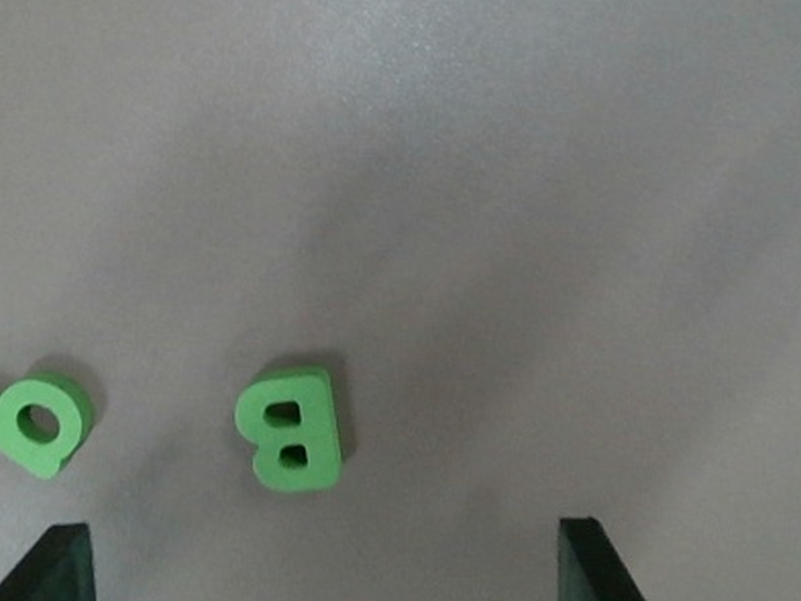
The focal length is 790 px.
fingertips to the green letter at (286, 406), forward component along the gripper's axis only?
Still 5.1 cm.

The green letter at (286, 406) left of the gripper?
Yes.

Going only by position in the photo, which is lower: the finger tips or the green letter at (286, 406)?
The finger tips are lower in the photo.

